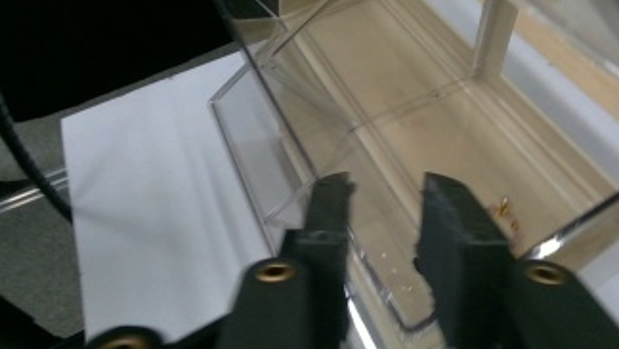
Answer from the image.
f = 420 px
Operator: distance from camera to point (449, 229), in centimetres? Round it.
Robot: 8 centimetres
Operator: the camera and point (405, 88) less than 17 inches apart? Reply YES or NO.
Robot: YES
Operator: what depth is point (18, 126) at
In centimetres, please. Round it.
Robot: 162 centimetres
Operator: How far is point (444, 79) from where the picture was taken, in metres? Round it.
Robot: 0.26 metres
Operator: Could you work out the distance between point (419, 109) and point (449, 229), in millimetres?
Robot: 184 millimetres
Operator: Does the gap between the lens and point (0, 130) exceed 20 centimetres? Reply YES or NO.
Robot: YES
